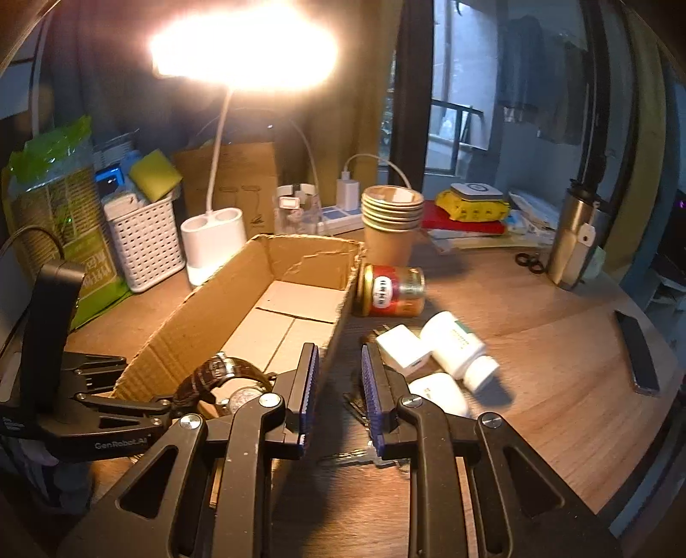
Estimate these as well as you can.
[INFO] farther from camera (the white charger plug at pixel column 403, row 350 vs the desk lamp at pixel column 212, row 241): desk lamp
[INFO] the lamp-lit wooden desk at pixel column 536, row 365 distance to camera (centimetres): 22.0
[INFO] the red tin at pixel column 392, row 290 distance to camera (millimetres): 258
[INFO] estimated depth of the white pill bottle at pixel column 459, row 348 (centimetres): 20.3
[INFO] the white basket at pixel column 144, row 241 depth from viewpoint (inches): 11.1
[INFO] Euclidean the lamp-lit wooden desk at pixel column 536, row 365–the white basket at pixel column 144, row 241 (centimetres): 50.5
